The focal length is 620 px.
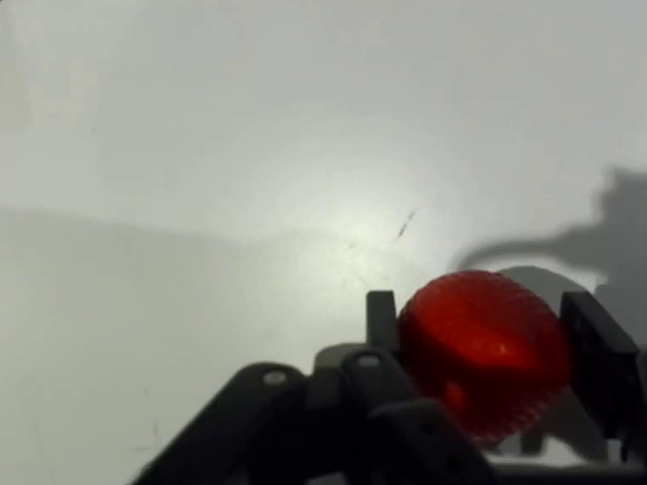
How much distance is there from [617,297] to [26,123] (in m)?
0.247

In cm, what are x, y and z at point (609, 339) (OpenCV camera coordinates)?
(6.3, 2.1, 13.2)

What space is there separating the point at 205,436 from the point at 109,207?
0.590 ft

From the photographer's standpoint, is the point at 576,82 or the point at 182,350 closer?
the point at 576,82

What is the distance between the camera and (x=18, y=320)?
0.897 feet

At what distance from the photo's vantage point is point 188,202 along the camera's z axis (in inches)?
9.85

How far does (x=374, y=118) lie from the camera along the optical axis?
0.228 metres

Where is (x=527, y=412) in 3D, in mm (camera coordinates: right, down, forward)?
(51, 42, 149)

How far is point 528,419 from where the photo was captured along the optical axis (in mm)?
152

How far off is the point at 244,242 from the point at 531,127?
0.115 metres

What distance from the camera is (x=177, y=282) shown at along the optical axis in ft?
0.822

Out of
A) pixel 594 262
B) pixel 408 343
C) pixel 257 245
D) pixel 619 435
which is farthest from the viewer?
pixel 257 245

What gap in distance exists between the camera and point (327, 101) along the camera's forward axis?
0.766 feet

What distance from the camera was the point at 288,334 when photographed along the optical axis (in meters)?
0.235

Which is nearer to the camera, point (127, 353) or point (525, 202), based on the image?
point (525, 202)

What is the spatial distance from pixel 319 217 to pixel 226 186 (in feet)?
0.132

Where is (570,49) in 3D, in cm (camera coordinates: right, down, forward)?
(8.5, -6.6, 20.6)

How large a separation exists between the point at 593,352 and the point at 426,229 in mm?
89

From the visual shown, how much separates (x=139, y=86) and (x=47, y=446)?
155 millimetres

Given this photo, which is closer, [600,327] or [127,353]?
[600,327]

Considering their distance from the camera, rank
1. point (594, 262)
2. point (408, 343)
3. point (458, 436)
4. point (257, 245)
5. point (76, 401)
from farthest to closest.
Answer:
point (76, 401) → point (257, 245) → point (594, 262) → point (408, 343) → point (458, 436)

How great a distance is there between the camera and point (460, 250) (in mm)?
216

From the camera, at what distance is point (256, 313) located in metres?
0.239
